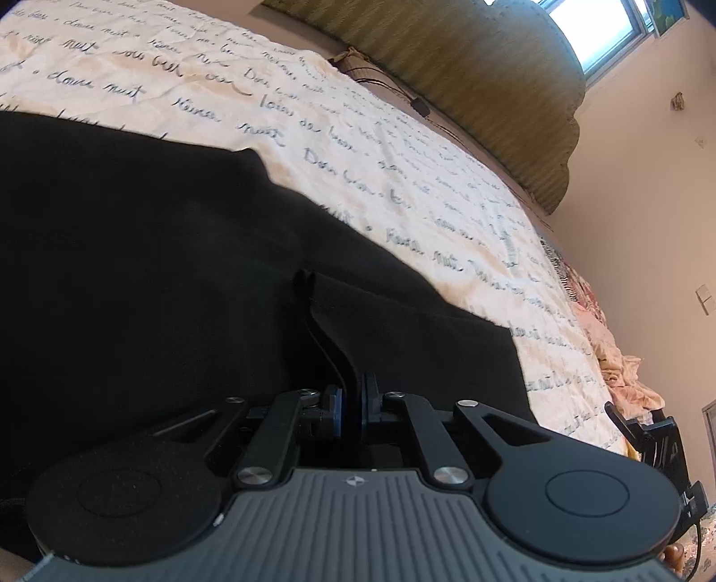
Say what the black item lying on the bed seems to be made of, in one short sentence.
It seems to be made of soft fabric.
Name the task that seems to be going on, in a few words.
Folding or arranging clothing
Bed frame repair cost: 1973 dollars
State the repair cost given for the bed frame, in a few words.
1973 dollars
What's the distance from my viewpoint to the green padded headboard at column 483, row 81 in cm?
116.8
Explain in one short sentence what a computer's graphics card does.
It processes and produces the images shown on the screen.
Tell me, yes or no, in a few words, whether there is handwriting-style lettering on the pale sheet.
Yes, there is lettering.
